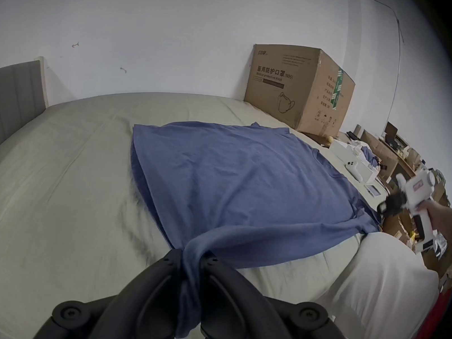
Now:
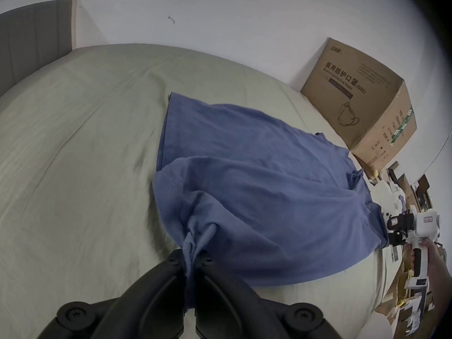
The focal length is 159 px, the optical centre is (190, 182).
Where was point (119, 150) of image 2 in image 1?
[108, 158]
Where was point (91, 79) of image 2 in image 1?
[75, 126]
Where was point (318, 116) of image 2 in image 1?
[259, 113]
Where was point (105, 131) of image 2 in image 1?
[97, 151]
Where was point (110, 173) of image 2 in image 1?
[106, 168]
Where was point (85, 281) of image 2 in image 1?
[96, 217]
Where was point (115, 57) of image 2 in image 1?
[86, 109]
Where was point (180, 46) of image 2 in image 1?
[135, 91]
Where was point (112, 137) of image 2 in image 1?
[102, 153]
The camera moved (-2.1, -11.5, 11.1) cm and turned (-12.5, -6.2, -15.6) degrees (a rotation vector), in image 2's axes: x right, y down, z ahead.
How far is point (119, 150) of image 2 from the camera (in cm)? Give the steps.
In image 1: (108, 158)
Lens distortion: too large to triangulate
Depth: about 18.5 cm
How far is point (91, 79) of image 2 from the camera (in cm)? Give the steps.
In image 1: (75, 126)
Lens distortion: too large to triangulate
Depth: about 29.2 cm
